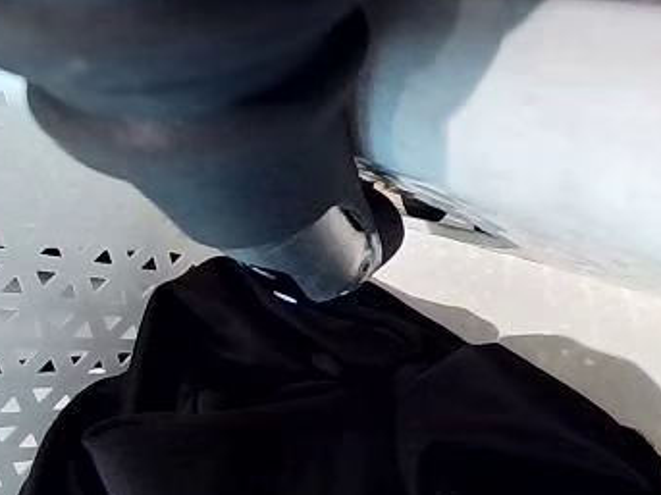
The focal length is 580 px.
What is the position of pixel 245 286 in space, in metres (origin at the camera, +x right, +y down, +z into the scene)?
(-0.032, 0.015, 0.235)

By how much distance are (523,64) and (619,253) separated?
0.025m

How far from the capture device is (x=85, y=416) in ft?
0.752

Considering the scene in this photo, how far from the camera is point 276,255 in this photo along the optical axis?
0.259 ft

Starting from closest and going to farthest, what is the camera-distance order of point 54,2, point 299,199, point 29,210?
point 54,2 < point 299,199 < point 29,210

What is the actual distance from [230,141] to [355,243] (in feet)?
0.116

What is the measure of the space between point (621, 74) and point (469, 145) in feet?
0.061

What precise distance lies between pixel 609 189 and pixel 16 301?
20.0 cm

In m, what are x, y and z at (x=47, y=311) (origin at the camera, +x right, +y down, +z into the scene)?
(-0.095, 0.021, 0.214)

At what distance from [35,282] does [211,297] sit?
0.186 feet

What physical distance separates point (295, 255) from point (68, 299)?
0.162 meters

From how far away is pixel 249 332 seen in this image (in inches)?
8.73

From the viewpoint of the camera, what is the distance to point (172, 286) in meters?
0.232

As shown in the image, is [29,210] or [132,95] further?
[29,210]

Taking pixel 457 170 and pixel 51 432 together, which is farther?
pixel 51 432

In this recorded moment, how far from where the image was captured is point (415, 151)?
0.073 meters

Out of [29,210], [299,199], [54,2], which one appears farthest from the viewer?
[29,210]

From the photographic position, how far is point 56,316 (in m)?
0.217

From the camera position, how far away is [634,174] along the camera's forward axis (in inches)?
2.26

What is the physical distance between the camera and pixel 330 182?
2.71 inches

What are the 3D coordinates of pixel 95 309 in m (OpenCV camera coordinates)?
(-0.083, 0.021, 0.224)

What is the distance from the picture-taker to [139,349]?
22.2cm

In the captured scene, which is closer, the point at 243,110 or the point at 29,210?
the point at 243,110
